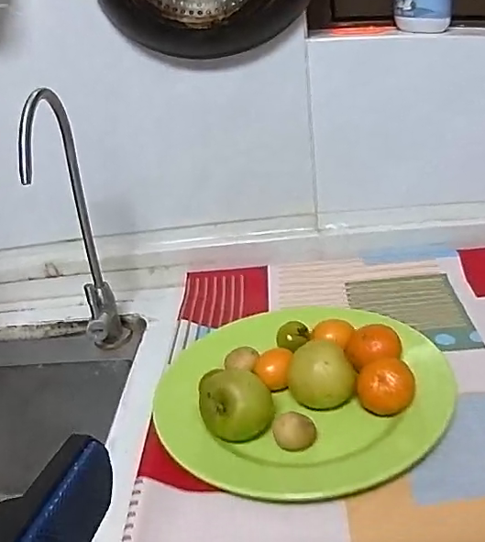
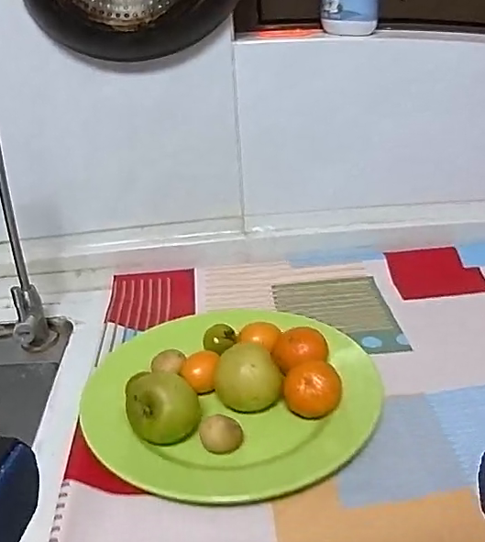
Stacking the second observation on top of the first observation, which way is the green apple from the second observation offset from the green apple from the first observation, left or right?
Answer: left
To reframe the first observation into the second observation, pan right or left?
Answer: right
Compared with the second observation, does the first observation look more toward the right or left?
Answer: left
